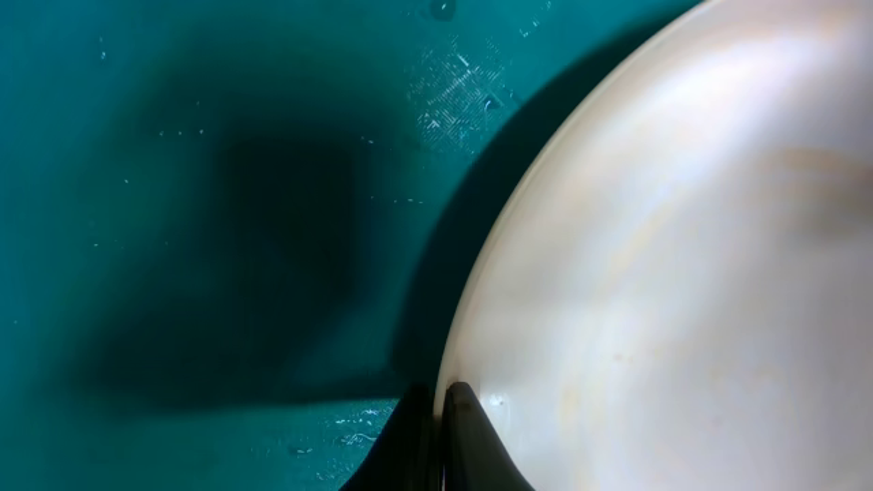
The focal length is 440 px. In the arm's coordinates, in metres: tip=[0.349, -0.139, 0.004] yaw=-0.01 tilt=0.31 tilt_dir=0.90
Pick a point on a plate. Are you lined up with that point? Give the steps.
Plate: at (655, 274)
Spot straight below the gripper: (427, 386)
Offset right in the image ≈ 0.055 m
Offset up in the image ≈ 0.025 m
Image right, in the arm's axes = (cos(yaw), sin(yaw)) = (cos(-0.01), sin(-0.01)) = (1.000, -0.010)
Image up, in the arm's axes = (-sin(yaw), cos(yaw)) = (0.010, 1.000)
Move = offset right · image right + offset up · image up = 0.055 · (1.000, -0.010) + 0.025 · (0.010, 1.000) = (0.055, 0.024) m
Target = tip + move = (0.349, -0.139) + (0.055, 0.024) = (0.404, -0.115) m
Length of the move = √(0.055² + 0.024²) = 0.060 m
Lined up (within 0.02 m)? 0.060 ≥ 0.02, so no
